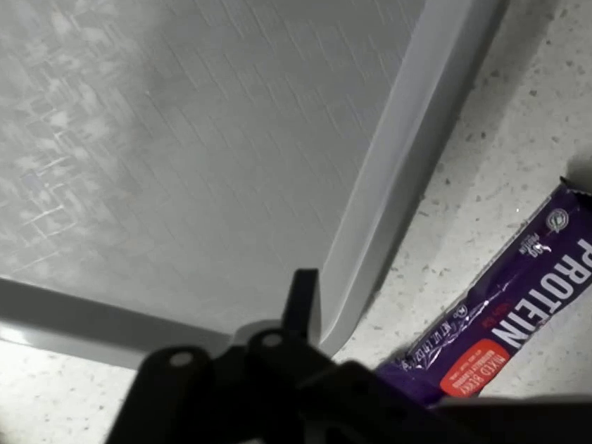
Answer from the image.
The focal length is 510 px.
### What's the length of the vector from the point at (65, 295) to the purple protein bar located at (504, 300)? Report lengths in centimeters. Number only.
19.3

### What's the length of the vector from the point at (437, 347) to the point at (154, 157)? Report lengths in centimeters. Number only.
14.8

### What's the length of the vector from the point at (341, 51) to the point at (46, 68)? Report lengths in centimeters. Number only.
10.7

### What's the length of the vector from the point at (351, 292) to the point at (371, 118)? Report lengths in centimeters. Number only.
7.3

